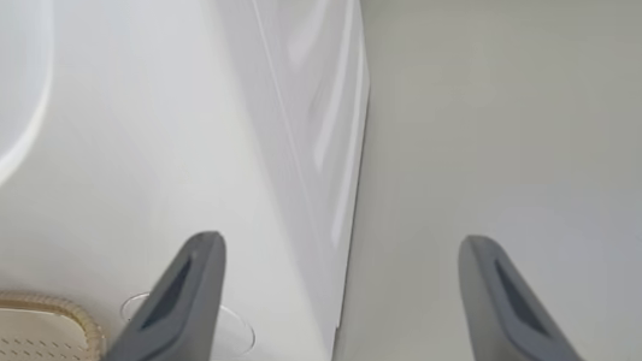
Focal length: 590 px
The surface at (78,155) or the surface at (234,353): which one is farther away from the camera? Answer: the surface at (234,353)
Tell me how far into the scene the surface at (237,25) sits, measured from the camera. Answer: approximately 28.3 cm
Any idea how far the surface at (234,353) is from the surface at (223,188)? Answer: approximately 19.3 cm
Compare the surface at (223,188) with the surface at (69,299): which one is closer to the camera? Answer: the surface at (223,188)
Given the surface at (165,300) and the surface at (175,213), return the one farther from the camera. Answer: the surface at (175,213)
